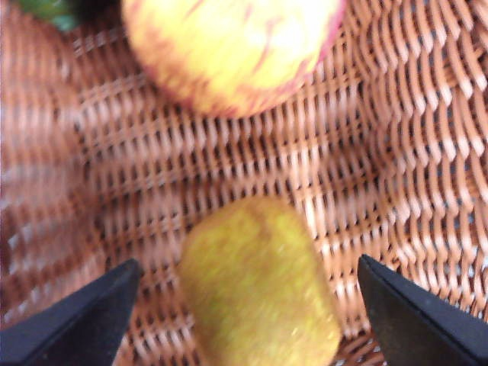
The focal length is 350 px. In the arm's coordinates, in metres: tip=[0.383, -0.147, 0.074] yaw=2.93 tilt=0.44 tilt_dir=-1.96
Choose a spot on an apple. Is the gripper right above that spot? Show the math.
Apple: at (229, 49)
Where the gripper would land: (252, 266)
Gap right in the image ≈ -0.008 m
Gap up in the image ≈ 0.065 m
Image right, in the arm's axes = (cos(yaw), sin(yaw)) = (cos(2.93), sin(2.93)) = (-0.978, 0.210)
Image up, in the arm's axes = (-sin(yaw), cos(yaw)) = (-0.210, -0.978)
Move = gap right × image right + gap up × image up = -0.008 × (-0.978, 0.210) + 0.065 × (-0.210, -0.978) = (-0.006, -0.065) m
Goal = tip + move = (0.383, -0.147) + (-0.006, -0.065) = (0.377, -0.212) m
Length of the move = √((-0.006)² + (-0.065)²) = 0.065 m
Lined up (within 0.02 m)? 0.065 ≥ 0.02, so no
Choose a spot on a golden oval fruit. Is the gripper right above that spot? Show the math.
Golden oval fruit: at (259, 286)
Where the gripper would land: (252, 266)
Gap right in the image ≈ 0.002 m
Gap up in the image ≈ -0.004 m
Image right, in the arm's axes = (cos(yaw), sin(yaw)) = (cos(2.93), sin(2.93)) = (-0.978, 0.210)
Image up, in the arm's axes = (-sin(yaw), cos(yaw)) = (-0.210, -0.978)
Move = gap right × image right + gap up × image up = 0.002 × (-0.978, 0.210) + (-0.004) × (-0.210, -0.978) = (-0.001, 0.004) m
Goal = tip + move = (0.383, -0.147) + (-0.001, 0.004) = (0.382, -0.143) m
Length of the move = √((-0.001)² + 0.004²) = 0.004 m
Lined up (within 0.02 m)? 0.004 < 0.02, so yes
